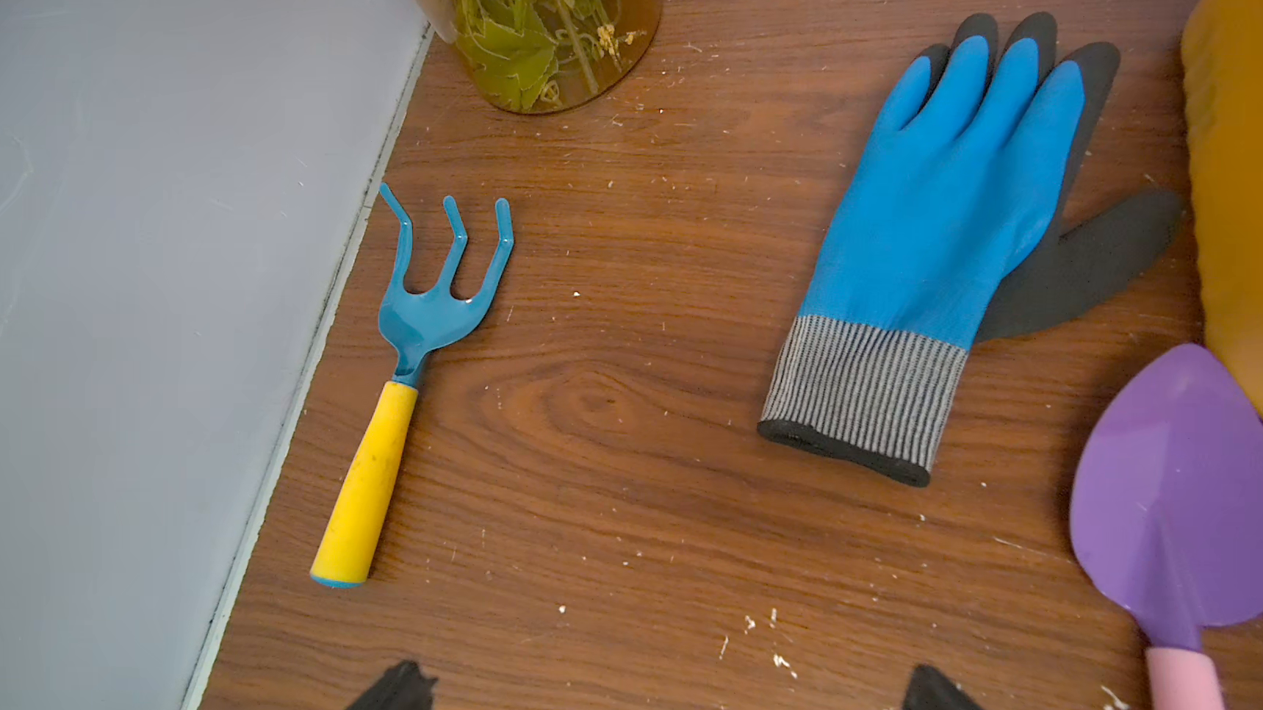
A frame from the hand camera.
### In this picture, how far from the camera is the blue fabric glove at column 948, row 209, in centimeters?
24.0cm.

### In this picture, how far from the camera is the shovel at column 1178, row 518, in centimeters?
19.7cm.

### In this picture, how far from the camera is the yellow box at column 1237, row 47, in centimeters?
20.7cm.

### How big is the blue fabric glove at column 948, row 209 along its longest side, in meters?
Roughly 0.239m.

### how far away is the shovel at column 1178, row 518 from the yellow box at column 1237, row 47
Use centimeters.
About 18.6cm.

